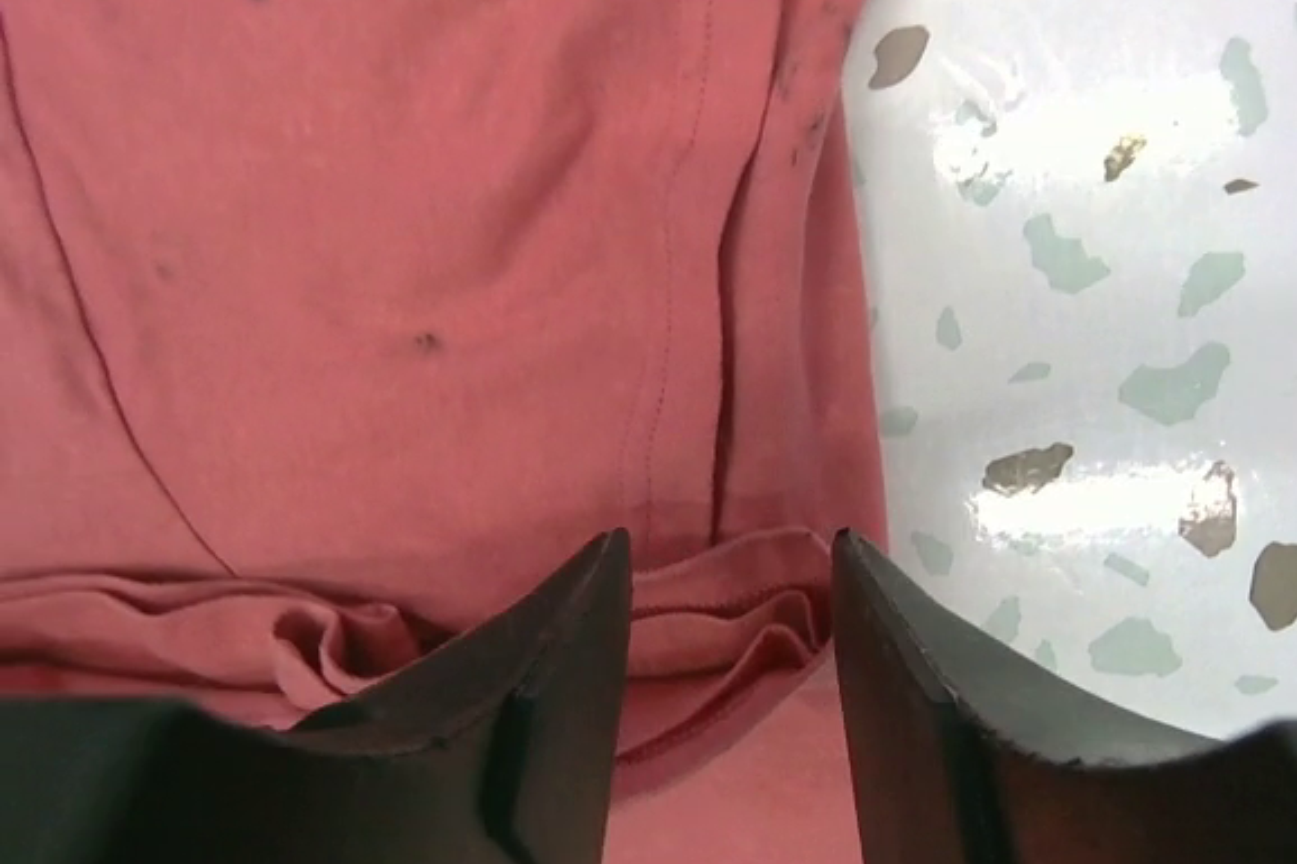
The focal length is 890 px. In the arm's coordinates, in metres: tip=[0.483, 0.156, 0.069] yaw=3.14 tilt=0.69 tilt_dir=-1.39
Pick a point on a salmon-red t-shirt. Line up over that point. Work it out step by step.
Salmon-red t-shirt: at (431, 236)
Spot straight below the gripper: (757, 496)
Error right in the image ~ -0.074 m
Error up in the image ~ 0.054 m
Image right, in the arm's axes = (cos(yaw), sin(yaw)) = (cos(3.14), sin(3.14)) = (-1.000, 0.002)
Image up, in the arm's axes = (-sin(yaw), cos(yaw)) = (-0.002, -1.000)
Move = error right * image right + error up * image up = -0.074 * (-1.000, 0.002) + 0.054 * (-0.002, -1.000) = (0.074, -0.054) m
Goal = tip + move = (0.483, 0.156) + (0.074, -0.054) = (0.557, 0.102) m
Distance to move = sqrt(0.074**2 + (-0.054)**2) = 0.092 m
Lined up already (within 0.02 m)? 0.092 >= 0.02, so no
